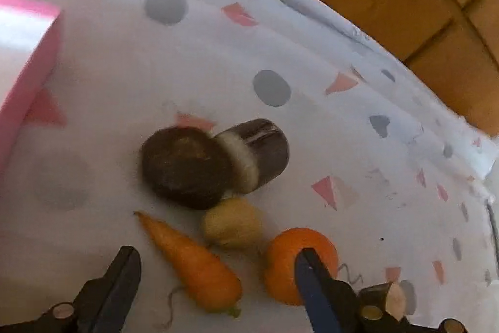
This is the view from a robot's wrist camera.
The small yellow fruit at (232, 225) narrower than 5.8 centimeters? yep
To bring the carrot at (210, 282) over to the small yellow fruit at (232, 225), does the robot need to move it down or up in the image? up
